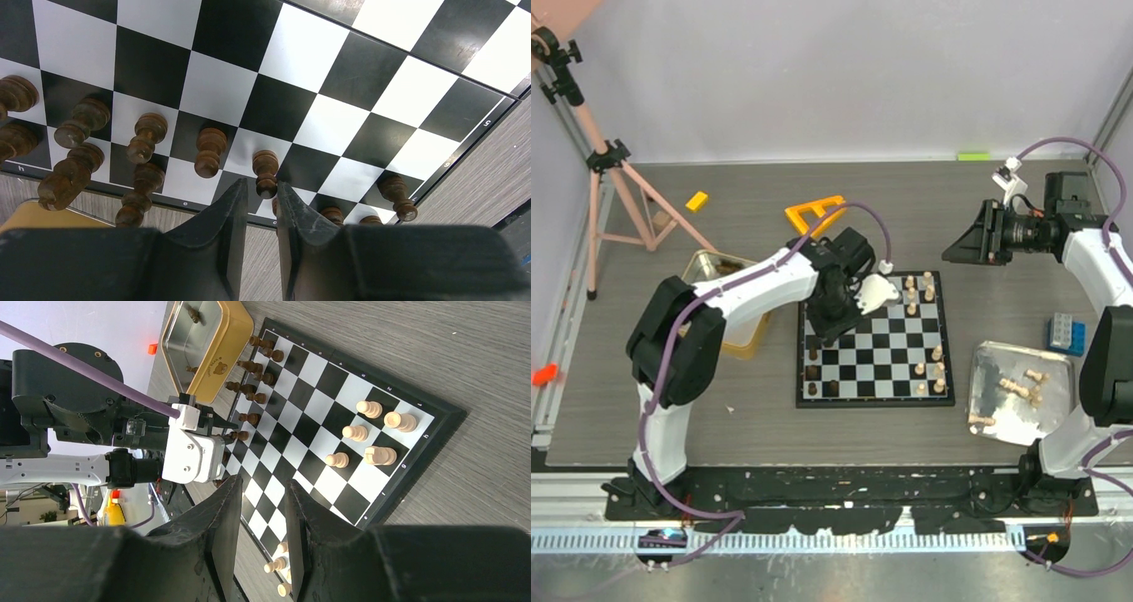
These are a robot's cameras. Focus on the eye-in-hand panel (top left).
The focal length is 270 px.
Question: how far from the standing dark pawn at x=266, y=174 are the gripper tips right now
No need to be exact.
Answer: 1cm.

